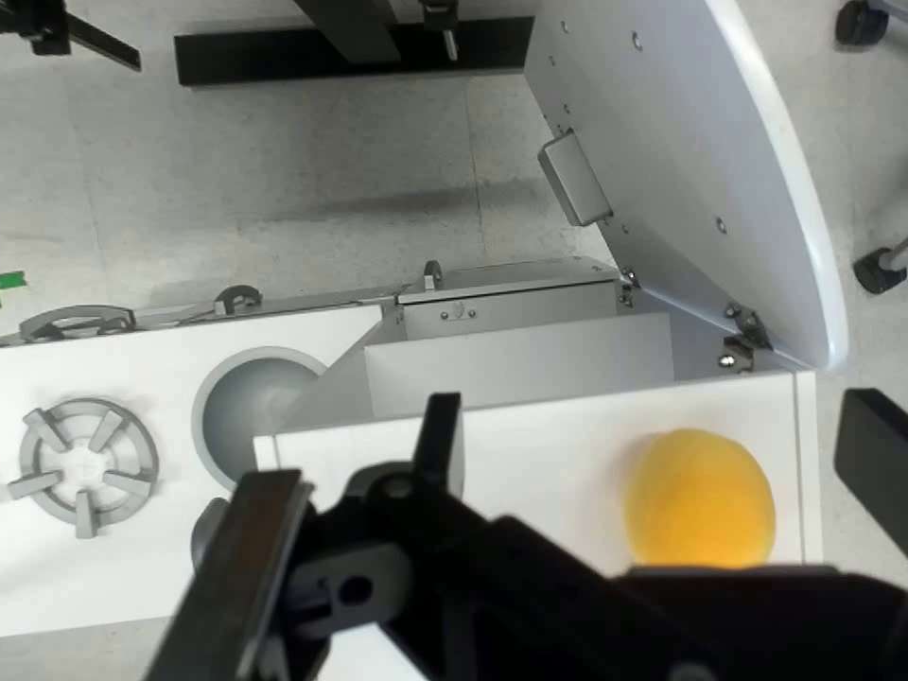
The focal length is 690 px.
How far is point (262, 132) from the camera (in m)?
1.09
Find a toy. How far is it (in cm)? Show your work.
Location: (699, 496)
Opposite edges: (621, 497), (772, 497)
Apparent size = 772 - 621 = 151 px
True size ≈ 6.1 cm
Distance from the camera = focal length * true size / apparent size = 690 * 6.1 / 151 = 27.9 cm
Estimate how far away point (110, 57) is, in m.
0.55
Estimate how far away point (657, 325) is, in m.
0.58
